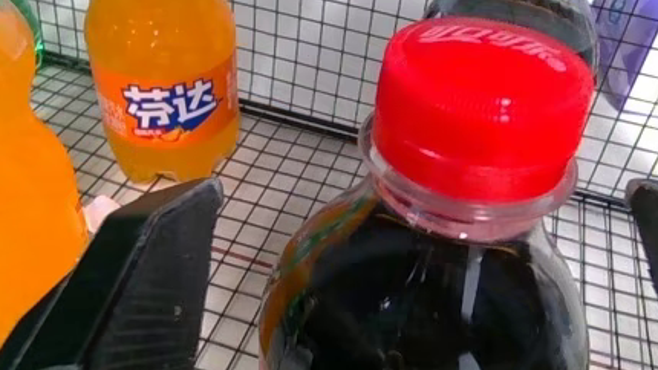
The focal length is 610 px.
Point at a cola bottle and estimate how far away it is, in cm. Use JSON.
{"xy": [423, 340], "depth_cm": 9.1}
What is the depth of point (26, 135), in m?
0.17
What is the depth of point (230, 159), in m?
0.31
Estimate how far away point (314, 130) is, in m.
0.34
